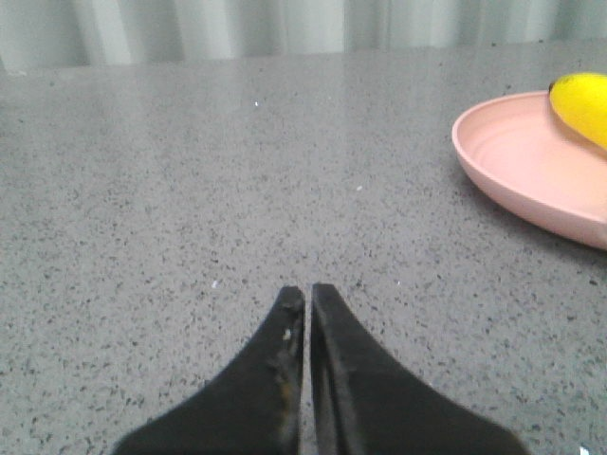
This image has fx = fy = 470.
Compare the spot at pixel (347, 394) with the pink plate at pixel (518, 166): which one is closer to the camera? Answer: The spot at pixel (347, 394) is closer.
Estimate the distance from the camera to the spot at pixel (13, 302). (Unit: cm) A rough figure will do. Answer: The camera is 22 cm from the spot at pixel (13, 302).
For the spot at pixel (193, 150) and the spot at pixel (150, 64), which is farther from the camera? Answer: The spot at pixel (150, 64) lies farther out.
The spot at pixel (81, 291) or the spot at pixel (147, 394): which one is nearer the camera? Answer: Pretty sure it's the spot at pixel (147, 394).
